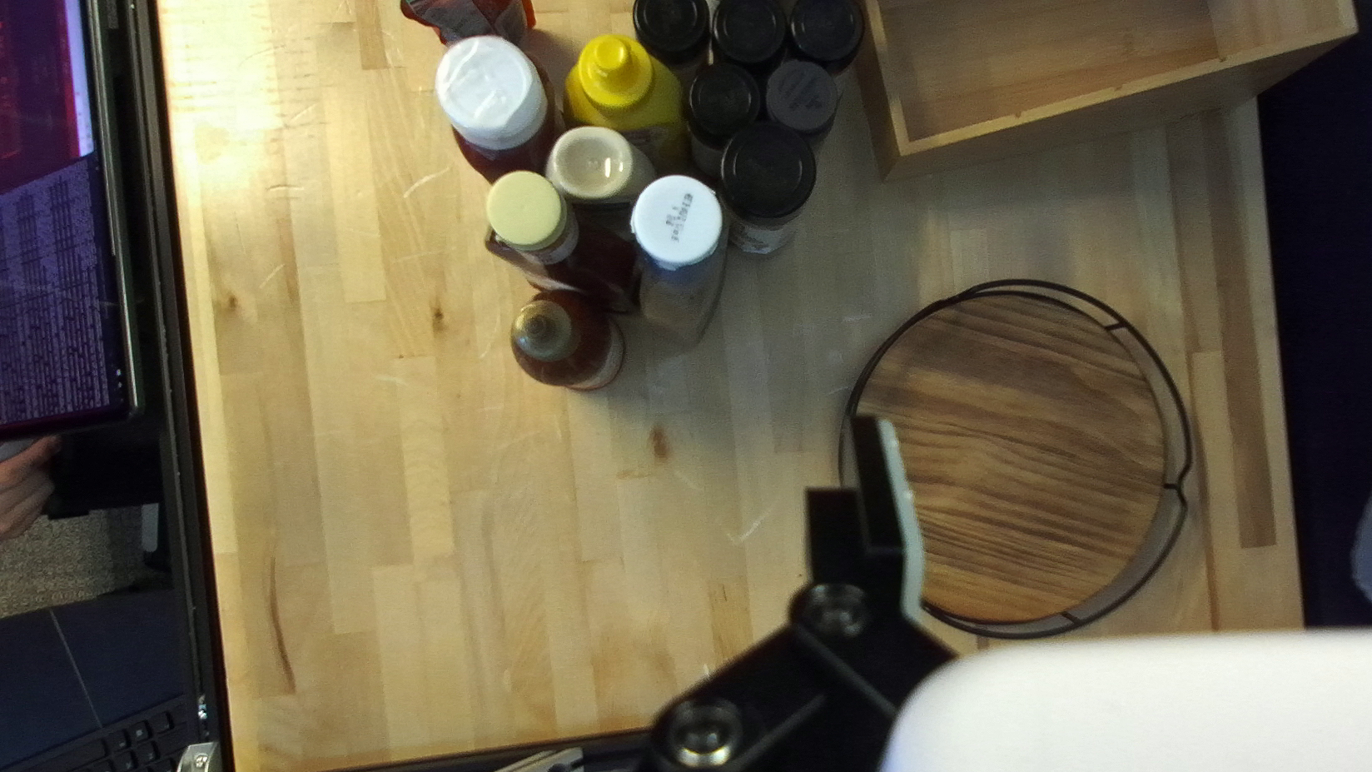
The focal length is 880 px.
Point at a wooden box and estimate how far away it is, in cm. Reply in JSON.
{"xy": [996, 76], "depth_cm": 62.4}
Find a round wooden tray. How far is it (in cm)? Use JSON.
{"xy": [1007, 382], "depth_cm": 60.8}
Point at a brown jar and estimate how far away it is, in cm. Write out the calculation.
Pixel: (569, 348)
Opposite edges: (553, 385), (582, 297)
Span in the image = √((582 − 553)² + (385 − 297)²) = 93 px
Physical span ≈ 5.1 cm
Distance from the camera = focal length × physical span / span in the image = 880 × 5.1 / 93 = 48.3 cm
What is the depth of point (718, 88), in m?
0.509
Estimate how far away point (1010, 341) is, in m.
0.609
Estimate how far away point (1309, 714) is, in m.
0.073
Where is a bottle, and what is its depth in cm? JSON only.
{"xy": [569, 257], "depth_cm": 44.3}
